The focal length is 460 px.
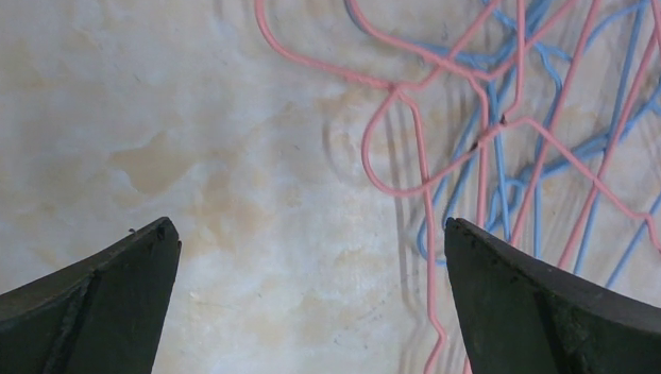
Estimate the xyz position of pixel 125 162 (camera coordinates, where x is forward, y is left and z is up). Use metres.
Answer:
(0.228, 0.104, 0.013)

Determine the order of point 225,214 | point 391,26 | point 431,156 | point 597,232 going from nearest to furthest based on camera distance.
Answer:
point 225,214 < point 391,26 < point 431,156 < point 597,232

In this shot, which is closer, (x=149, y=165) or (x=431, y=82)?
(x=149, y=165)

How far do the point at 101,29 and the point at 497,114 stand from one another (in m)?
0.24

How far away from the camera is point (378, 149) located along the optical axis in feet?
0.91

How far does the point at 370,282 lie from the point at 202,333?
0.10 meters

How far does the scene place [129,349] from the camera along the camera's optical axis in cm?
10.8

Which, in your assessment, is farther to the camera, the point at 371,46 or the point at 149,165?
the point at 371,46

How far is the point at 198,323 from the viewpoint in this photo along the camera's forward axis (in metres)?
0.25

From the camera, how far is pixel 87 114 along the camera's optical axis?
21.9cm

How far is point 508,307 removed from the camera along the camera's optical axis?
0.339 ft

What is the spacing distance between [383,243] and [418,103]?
0.291 feet

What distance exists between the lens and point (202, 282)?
250 millimetres

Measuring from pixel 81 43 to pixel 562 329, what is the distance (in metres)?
0.23

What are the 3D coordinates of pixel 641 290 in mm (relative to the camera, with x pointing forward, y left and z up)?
(372, -244, -81)

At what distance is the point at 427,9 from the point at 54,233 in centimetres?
24.1

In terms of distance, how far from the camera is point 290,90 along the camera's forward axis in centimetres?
25.3

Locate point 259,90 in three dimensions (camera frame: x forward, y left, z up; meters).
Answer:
(0.247, 0.039, 0.052)

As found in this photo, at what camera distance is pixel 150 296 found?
0.12 m

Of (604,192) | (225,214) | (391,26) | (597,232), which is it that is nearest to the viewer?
(225,214)

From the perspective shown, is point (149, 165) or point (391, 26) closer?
point (149, 165)

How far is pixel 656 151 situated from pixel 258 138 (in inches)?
12.11

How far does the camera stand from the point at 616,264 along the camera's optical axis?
1.176 feet
